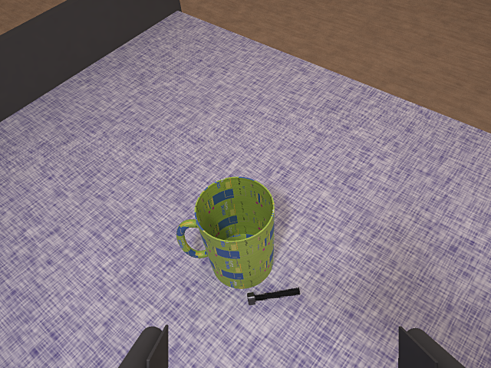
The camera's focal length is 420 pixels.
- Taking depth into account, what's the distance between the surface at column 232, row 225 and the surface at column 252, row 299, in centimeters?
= 10.6
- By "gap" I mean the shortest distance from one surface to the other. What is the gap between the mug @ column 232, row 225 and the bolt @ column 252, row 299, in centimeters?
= 1.0
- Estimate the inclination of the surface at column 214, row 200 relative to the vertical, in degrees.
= 1
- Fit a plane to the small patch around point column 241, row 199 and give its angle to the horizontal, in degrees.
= 88
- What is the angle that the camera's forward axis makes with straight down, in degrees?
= 39
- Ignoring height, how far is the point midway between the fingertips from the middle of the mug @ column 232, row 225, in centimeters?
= 23.9
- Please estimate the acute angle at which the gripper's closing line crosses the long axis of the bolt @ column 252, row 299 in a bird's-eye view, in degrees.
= 8
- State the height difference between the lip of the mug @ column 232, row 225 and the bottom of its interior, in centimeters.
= 12.0
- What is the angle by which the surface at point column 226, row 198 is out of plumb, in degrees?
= 1
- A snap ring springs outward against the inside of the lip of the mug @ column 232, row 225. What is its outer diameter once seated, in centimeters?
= 8.8
